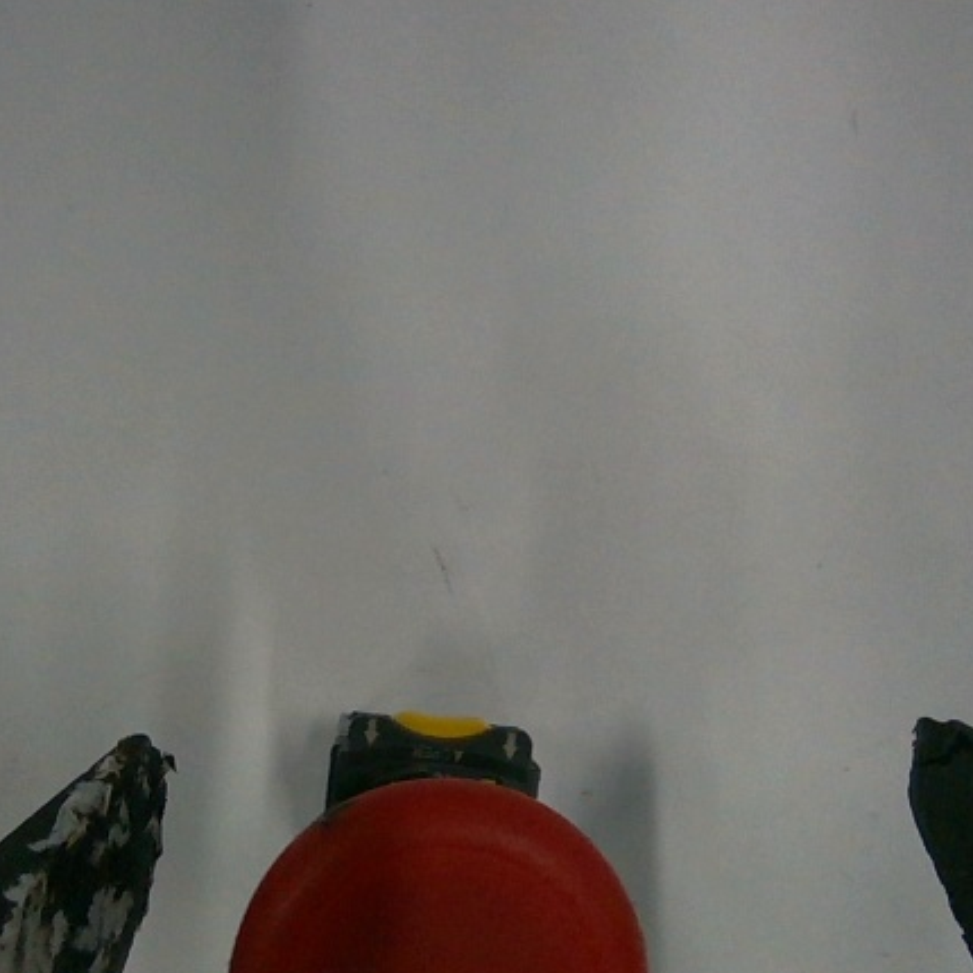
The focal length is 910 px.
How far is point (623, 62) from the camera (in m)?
0.17
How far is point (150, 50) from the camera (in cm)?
16.6
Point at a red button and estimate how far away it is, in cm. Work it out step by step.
Position in the image: (437, 933)
Edge pixels: (240, 928), (639, 928)
Span in the image = 639 - 240 = 399 px
Physical span: about 3.9 cm
Depth = focal length * physical span / span in the image = 910 * 3.9 / 399 = 8.9 cm
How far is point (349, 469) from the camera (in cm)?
15.6
